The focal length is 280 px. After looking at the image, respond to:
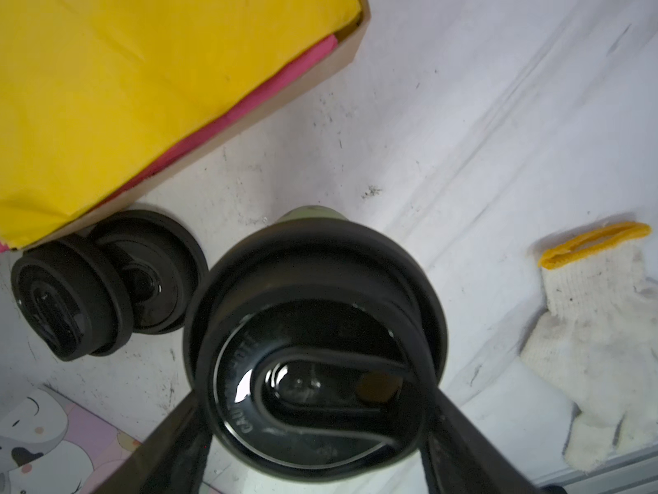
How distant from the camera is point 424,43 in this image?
0.166 metres

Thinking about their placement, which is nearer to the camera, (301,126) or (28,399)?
(301,126)

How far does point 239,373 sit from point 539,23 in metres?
0.232

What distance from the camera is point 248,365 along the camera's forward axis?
76mm

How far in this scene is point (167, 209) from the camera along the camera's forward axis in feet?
0.611

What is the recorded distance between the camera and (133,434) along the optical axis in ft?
0.802

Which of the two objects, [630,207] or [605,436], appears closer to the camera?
[630,207]

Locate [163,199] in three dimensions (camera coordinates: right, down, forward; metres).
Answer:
(-0.115, -0.031, 0.184)

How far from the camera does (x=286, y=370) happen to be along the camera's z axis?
0.262ft

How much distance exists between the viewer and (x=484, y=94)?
6.95 inches

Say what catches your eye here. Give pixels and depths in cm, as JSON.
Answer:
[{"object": "yellow sheet", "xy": [93, 94], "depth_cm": 11.8}, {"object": "black lid", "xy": [315, 367], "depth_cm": 8.1}]

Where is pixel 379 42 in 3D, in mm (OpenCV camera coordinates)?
(30, -113, 165)

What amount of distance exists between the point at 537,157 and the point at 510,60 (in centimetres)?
5.9

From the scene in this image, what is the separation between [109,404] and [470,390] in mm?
314

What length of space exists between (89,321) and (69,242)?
4.7 centimetres

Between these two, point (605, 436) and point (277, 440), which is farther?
point (605, 436)

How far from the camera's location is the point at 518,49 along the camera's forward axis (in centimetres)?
17.0

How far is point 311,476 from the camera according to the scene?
0.294 ft
